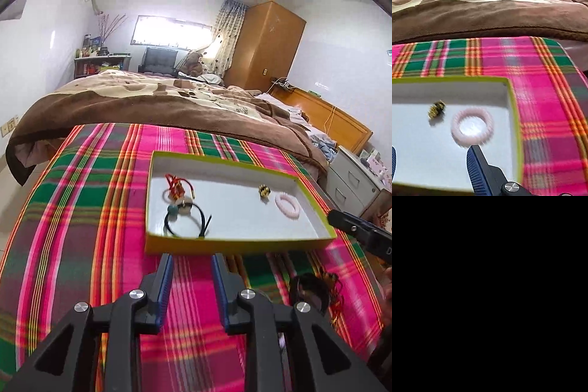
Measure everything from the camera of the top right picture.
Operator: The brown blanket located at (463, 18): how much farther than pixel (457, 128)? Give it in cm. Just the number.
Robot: 47.9
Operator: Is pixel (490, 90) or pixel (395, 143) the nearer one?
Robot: pixel (395, 143)
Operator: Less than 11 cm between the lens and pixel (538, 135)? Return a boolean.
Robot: False
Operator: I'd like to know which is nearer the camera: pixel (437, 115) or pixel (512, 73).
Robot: pixel (437, 115)
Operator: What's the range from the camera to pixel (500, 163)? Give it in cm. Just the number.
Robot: 19.7
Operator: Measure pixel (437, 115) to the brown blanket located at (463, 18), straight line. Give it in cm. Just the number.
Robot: 56.9
